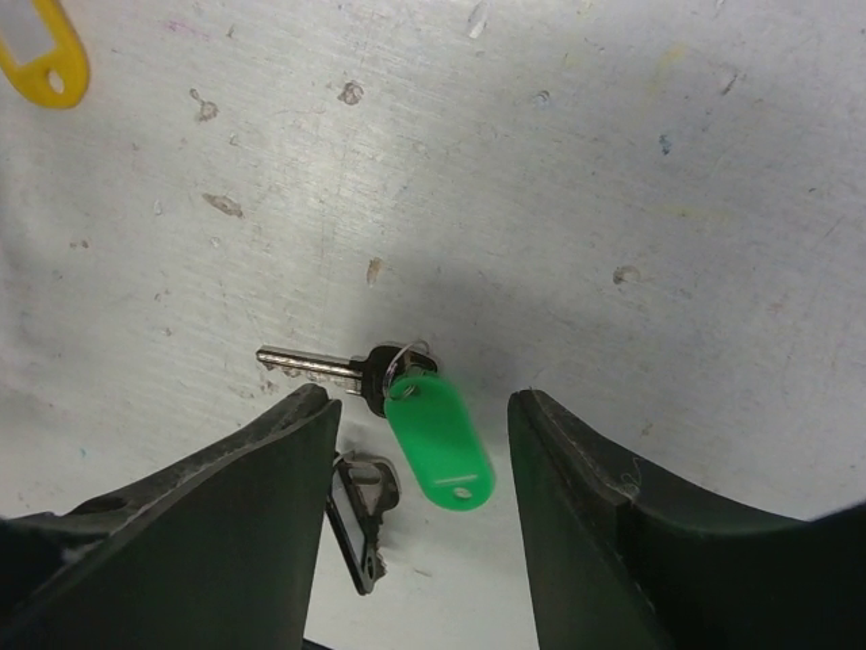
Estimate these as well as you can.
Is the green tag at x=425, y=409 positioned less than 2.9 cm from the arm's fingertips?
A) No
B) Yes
B
